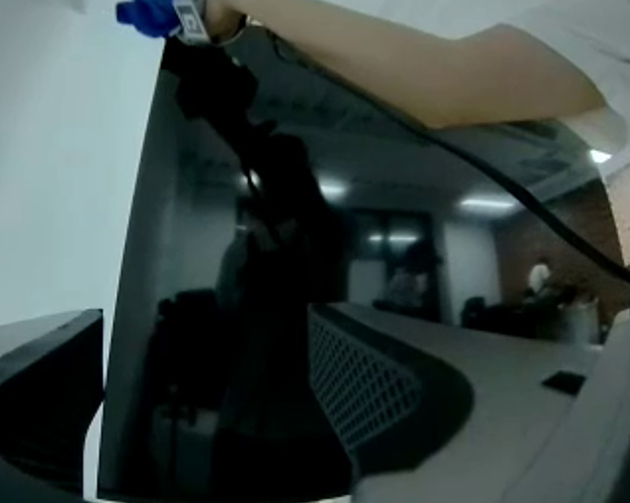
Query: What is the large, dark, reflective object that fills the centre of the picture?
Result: A glossy black screen
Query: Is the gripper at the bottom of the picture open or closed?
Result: The gripper is open.
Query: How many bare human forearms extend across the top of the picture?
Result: One forearm
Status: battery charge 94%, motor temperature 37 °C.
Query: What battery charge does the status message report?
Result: The reported battery charge is 94%.
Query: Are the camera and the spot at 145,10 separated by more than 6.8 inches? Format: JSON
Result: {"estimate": true}
